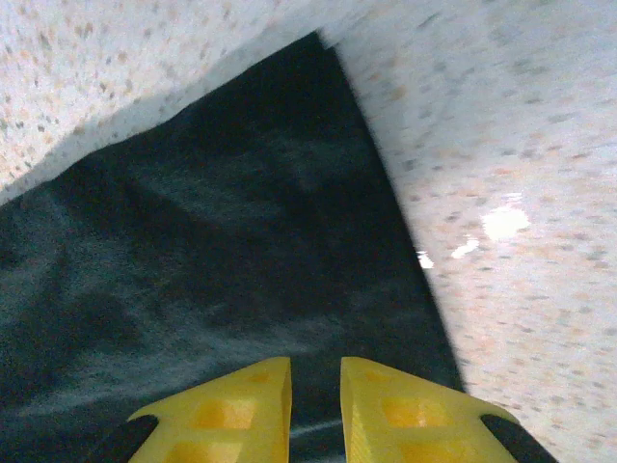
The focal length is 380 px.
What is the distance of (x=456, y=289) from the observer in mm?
138

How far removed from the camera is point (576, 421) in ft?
0.514

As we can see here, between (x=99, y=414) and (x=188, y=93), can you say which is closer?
(x=188, y=93)

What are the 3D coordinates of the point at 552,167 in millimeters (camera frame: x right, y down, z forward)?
(77, -21, 118)

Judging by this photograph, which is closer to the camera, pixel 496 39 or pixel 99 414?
pixel 496 39

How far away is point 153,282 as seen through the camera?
13.2 centimetres

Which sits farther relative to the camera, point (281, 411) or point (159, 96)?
point (159, 96)

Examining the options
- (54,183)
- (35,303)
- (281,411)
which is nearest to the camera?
(281,411)

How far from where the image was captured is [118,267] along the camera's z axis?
13.1 cm

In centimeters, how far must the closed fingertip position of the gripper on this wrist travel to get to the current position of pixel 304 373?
5.4

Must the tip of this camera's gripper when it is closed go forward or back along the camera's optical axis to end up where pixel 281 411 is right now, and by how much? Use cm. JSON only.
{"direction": "back", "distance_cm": 2.4}

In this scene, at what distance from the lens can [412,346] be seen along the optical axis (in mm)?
140

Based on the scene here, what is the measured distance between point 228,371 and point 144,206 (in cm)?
6.9

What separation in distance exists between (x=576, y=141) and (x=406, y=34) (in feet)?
0.202

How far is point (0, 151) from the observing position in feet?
0.445

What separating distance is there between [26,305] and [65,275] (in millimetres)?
27

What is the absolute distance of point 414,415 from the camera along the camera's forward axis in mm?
71

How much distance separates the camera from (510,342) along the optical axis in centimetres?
14.5

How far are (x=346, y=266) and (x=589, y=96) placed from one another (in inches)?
3.49

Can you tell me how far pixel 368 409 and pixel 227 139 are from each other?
0.086m

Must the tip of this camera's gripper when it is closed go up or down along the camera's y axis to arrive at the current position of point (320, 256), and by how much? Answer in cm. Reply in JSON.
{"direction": "up", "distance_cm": 2.8}

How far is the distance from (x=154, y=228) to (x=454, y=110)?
104 mm

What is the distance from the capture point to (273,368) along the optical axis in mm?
82

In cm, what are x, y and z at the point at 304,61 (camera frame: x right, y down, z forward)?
(-0.2, -5.1, 11.0)

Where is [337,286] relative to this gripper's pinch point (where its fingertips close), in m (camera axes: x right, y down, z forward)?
(0.008, -0.017, 0.039)

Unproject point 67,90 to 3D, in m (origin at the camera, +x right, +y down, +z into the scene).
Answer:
(-0.081, -0.048, 0.124)

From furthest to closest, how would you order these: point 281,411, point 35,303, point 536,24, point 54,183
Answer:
point 35,303 → point 54,183 → point 536,24 → point 281,411
